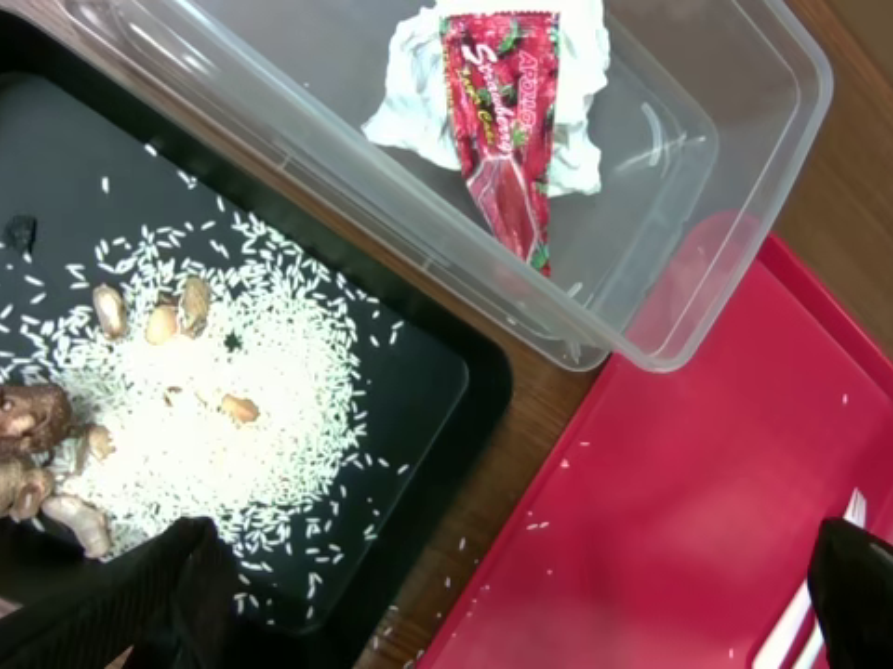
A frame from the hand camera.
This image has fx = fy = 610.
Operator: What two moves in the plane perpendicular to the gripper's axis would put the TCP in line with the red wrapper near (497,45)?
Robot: left: 0.4 in; up: 2.8 in
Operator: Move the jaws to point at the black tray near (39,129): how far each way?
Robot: left: 8.0 in; up: 1.6 in
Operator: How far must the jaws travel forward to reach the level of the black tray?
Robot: 7.6 in
